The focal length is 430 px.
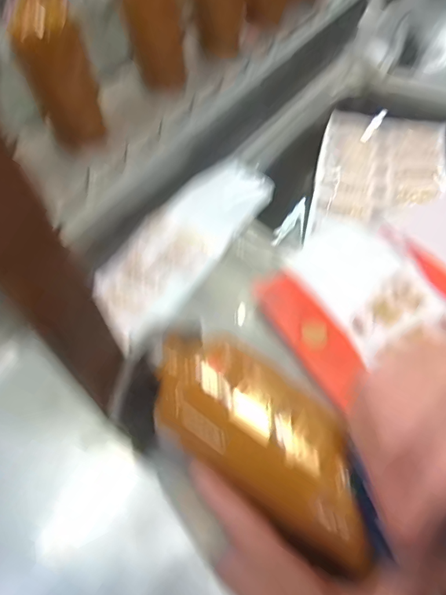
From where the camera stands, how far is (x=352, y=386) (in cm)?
37.0

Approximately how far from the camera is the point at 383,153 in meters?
0.663

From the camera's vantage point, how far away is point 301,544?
0.237 metres

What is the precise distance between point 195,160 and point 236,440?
48.8 cm

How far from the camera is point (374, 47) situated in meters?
0.673

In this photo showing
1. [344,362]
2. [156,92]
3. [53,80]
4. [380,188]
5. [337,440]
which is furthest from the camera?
[156,92]

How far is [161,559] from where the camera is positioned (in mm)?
345

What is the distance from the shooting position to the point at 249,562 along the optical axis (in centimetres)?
23.4

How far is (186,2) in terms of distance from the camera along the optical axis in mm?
707

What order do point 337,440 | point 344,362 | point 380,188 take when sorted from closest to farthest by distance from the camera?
point 337,440 < point 344,362 < point 380,188

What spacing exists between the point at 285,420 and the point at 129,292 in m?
0.295

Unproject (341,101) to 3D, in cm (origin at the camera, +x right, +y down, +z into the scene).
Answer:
(19.7, -32.4, 72.6)

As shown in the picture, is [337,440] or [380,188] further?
[380,188]

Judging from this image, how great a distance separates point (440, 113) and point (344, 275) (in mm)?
395

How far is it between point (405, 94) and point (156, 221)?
466 millimetres

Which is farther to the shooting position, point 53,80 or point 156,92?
point 156,92

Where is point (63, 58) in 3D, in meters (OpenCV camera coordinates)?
(-0.190, -0.285, 0.538)

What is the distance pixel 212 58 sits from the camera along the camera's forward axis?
0.769 m

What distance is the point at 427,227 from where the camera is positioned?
0.568 meters

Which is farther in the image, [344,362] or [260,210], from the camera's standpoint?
[260,210]

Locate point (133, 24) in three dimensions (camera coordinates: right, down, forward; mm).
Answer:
(-125, -383, 632)

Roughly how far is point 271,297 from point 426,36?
0.954 m

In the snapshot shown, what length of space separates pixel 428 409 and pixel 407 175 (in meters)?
0.521
